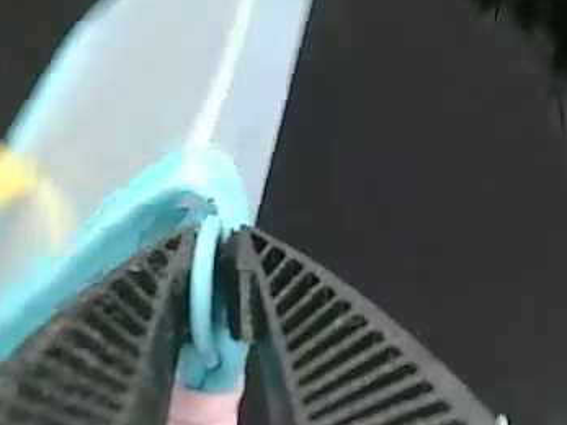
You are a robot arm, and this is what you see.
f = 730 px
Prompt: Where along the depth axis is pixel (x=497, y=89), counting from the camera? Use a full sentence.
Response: Along the camera's viewing axis, pixel (x=497, y=89) is 42.2 cm out.

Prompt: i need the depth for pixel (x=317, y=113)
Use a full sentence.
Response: The depth at pixel (x=317, y=113) is 36.0 cm.

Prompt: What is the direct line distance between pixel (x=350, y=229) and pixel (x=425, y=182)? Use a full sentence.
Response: Pixel (x=350, y=229) and pixel (x=425, y=182) are 5.6 cm apart.

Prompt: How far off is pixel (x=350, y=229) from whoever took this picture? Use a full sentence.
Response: Pixel (x=350, y=229) appears at a camera distance of 34.7 cm.

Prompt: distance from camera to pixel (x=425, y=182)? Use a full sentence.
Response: The depth of pixel (x=425, y=182) is 37.7 cm.

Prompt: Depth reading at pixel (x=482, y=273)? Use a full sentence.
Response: From the look of it, pixel (x=482, y=273) is 37.5 cm from the camera.

